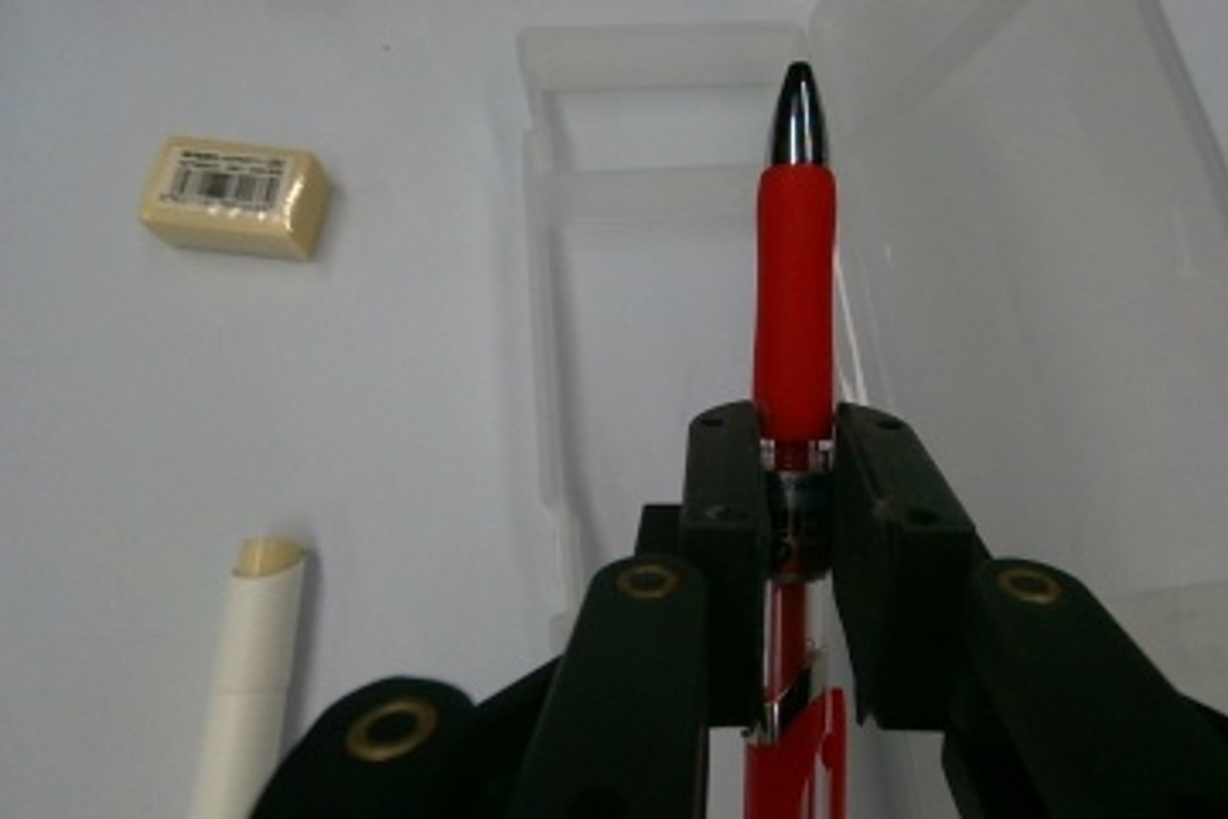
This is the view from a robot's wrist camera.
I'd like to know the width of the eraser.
Roughly 2.5 centimetres
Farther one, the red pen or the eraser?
The eraser
